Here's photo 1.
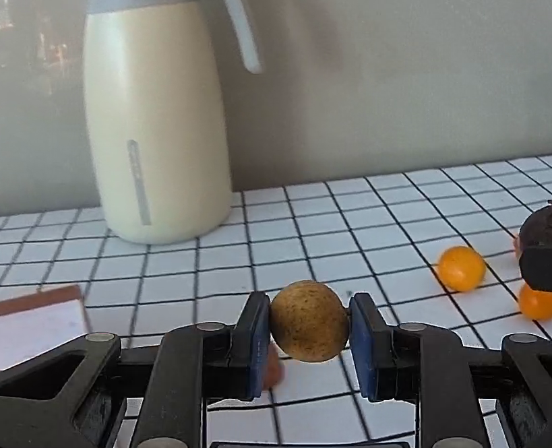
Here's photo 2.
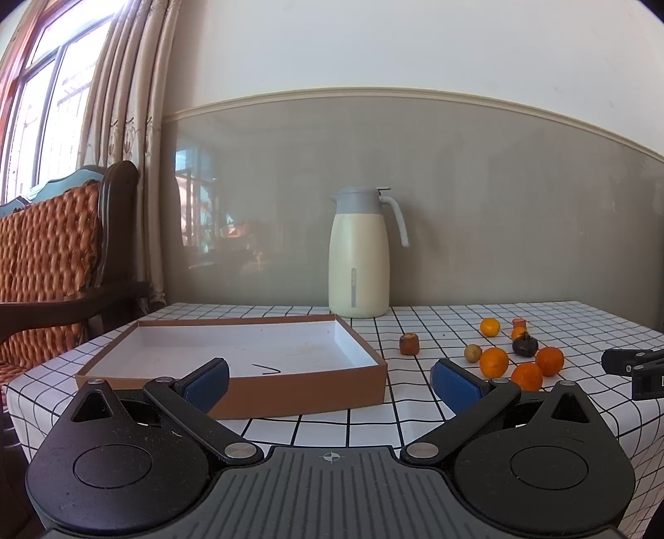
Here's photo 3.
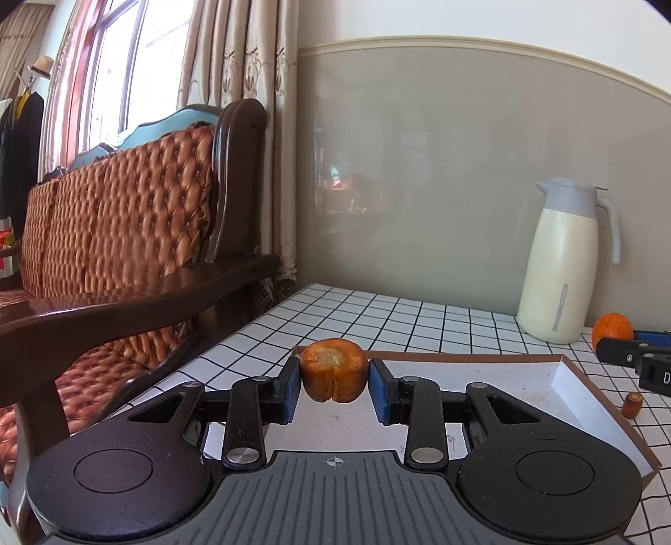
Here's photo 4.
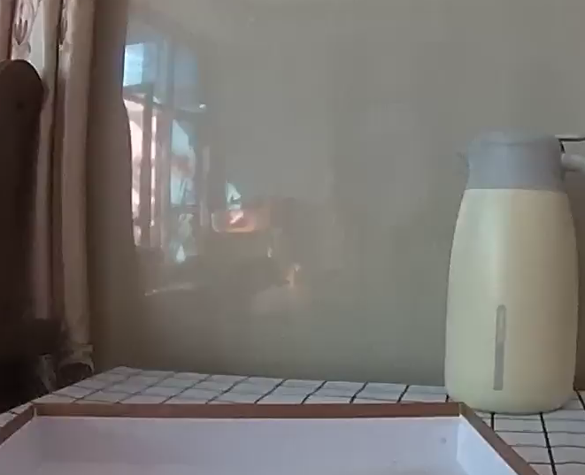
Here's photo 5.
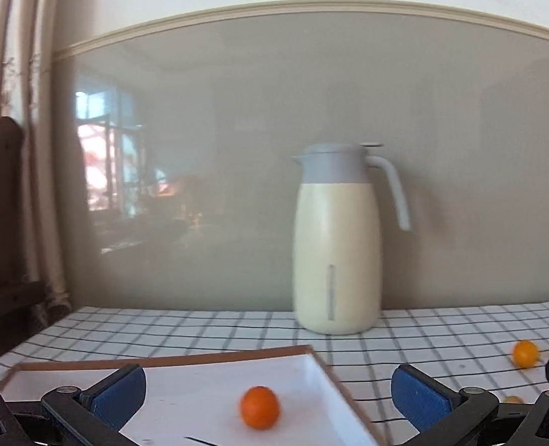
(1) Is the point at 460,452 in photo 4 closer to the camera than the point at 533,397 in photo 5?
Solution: no
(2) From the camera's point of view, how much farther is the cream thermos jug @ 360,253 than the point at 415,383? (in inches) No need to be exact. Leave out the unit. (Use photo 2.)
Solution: 11
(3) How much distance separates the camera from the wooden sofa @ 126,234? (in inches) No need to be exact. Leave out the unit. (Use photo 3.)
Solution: 24
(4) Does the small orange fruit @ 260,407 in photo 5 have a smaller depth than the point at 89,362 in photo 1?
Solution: no
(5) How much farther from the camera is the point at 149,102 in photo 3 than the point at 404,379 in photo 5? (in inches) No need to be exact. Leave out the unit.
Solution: 32
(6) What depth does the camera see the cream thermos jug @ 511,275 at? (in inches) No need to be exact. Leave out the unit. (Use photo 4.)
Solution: 23
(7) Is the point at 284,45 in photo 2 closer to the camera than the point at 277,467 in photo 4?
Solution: no
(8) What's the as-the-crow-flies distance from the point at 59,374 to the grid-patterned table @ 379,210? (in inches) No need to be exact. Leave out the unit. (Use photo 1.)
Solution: 17
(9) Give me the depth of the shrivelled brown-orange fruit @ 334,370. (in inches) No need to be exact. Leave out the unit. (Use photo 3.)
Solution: 5
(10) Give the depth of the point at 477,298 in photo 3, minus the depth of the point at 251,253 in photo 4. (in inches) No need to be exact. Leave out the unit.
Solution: -9
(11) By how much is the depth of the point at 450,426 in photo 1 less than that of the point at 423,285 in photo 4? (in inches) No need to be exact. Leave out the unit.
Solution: 27
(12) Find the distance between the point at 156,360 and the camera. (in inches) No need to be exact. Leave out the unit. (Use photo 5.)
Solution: 14
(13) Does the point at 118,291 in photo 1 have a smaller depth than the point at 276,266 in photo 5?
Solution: yes
